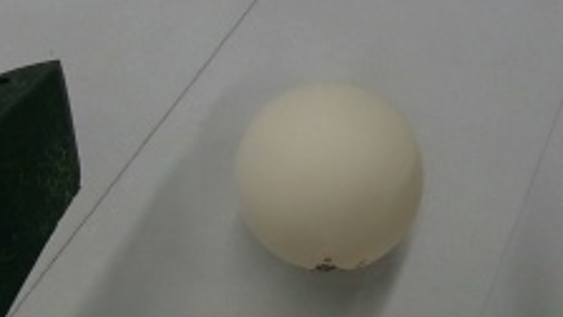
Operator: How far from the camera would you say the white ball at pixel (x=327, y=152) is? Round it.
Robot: Around 10 cm.
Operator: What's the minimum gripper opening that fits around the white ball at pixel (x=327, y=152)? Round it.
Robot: About 4 cm.
